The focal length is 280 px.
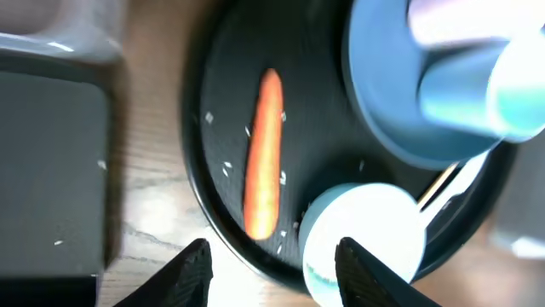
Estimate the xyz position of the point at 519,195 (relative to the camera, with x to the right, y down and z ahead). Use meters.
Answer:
(0.282, 0.048, 0.315)

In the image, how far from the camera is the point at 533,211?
0.992ft

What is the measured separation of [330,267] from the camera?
26.7 centimetres

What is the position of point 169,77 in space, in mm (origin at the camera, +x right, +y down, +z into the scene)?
(-85, -62, 223)

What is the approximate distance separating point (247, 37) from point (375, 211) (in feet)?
0.612

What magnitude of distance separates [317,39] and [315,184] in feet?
0.439

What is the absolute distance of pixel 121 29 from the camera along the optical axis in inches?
8.22

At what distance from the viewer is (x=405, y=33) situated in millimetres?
263

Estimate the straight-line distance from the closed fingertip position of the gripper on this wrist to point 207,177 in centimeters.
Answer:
15.3

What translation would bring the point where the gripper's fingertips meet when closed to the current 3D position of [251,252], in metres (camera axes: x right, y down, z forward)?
(-0.020, 0.057, 0.160)

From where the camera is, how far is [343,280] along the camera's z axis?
0.088 meters

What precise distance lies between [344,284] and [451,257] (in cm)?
32.6

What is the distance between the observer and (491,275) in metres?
0.357

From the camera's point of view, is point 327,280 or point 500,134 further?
point 327,280

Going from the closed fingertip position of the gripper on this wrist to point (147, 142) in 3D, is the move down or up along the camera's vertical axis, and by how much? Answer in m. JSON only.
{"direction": "up", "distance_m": 0.043}

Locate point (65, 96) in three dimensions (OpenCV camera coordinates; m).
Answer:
(-0.158, -0.043, 0.206)

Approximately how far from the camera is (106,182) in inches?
8.79

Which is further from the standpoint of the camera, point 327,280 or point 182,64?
point 327,280

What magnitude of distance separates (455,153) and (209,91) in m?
0.236

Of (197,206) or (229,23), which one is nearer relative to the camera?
(229,23)

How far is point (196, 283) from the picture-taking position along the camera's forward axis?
0.078 metres

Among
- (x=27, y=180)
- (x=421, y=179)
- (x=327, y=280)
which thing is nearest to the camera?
(x=27, y=180)

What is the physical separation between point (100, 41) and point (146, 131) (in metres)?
0.074

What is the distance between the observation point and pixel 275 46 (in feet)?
0.782

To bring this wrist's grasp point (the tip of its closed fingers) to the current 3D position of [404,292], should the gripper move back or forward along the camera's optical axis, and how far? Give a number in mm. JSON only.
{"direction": "back", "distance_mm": 37}

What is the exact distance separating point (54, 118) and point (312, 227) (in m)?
0.218

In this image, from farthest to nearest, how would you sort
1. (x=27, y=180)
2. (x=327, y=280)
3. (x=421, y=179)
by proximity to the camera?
(x=421, y=179) → (x=327, y=280) → (x=27, y=180)
